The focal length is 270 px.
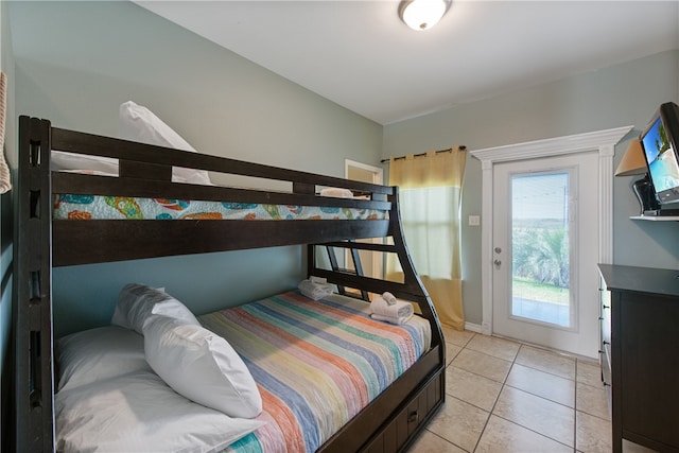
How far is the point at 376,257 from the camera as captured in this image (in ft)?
12.3

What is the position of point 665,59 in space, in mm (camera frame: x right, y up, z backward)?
(2496, 1274, -2037)

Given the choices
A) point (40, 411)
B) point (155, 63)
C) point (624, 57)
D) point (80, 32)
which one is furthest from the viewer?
point (624, 57)

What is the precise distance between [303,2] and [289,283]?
216 centimetres

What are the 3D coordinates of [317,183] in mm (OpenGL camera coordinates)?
(-114, 228, -1397)

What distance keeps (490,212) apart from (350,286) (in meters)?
1.73

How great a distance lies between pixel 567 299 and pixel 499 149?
158 cm

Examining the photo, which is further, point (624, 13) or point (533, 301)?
point (533, 301)

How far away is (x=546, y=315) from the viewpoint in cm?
260

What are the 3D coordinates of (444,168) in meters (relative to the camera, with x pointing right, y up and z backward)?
(1.21, 0.67, -3.07)

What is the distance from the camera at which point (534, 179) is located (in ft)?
8.65

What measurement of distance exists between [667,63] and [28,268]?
3.80 meters

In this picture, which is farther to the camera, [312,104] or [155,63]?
[312,104]

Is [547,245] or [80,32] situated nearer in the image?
[80,32]

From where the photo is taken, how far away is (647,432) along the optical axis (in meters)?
1.36

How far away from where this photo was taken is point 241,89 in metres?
2.20

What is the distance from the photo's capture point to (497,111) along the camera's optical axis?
2770 mm

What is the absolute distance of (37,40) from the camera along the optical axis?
138 cm

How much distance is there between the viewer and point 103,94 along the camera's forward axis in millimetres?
1563

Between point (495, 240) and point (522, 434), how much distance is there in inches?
68.4

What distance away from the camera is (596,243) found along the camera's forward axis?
7.63 ft

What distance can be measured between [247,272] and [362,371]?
1361mm

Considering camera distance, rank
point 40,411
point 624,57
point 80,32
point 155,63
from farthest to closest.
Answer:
1. point 624,57
2. point 155,63
3. point 80,32
4. point 40,411
